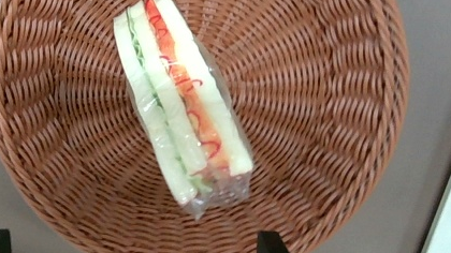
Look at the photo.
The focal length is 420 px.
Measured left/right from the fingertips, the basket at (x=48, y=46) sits 7.9 cm left.
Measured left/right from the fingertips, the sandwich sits 2.1 cm right.
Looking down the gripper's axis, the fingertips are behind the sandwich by 8.7 cm.
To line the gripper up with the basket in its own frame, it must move 7.0 cm up.
